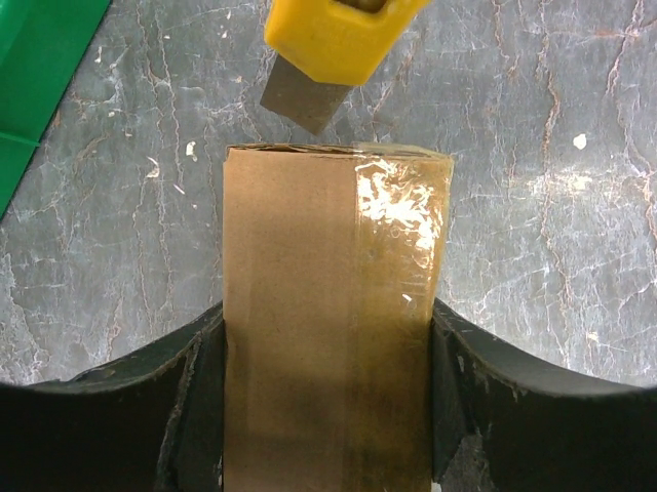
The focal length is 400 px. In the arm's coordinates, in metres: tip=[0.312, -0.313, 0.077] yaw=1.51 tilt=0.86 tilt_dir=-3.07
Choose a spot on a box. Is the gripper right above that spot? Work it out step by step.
Box: at (334, 230)
Going straight down, the gripper lands at: (328, 299)
Gap right in the image ≈ 0.009 m
Gap up in the image ≈ 0.025 m
Image right, in the arm's axes = (cos(yaw), sin(yaw)) = (cos(1.51), sin(1.51)) = (0.061, 0.998)
Image up, in the arm's axes = (-sin(yaw), cos(yaw)) = (-0.998, 0.061)
Move = gap right × image right + gap up × image up = 0.009 × (0.061, 0.998) + 0.025 × (-0.998, 0.061) = (-0.024, 0.011) m
New position = tip + move = (0.312, -0.313) + (-0.024, 0.011) = (0.288, -0.302) m
Distance to move = √((-0.024)² + 0.011²) = 0.026 m
Lined up (within 0.02 m)? 0.026 ≥ 0.02, so no
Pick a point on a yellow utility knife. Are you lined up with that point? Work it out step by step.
Yellow utility knife: at (332, 43)
Going straight down, the gripper lands at: (328, 299)
Gap right in the image ≈ 0.014 m
Gap up in the image ≈ 0.056 m
Image right, in the arm's axes = (cos(yaw), sin(yaw)) = (cos(1.51), sin(1.51)) = (0.061, 0.998)
Image up, in the arm's axes = (-sin(yaw), cos(yaw)) = (-0.998, 0.061)
Move = gap right × image right + gap up × image up = 0.014 × (0.061, 0.998) + 0.056 × (-0.998, 0.061) = (-0.055, 0.017) m
New position = tip + move = (0.312, -0.313) + (-0.055, 0.017) = (0.257, -0.296) m
Distance to move = √((-0.055)² + 0.017²) = 0.058 m
Lined up (within 0.02 m)? 0.058 ≥ 0.02, so no
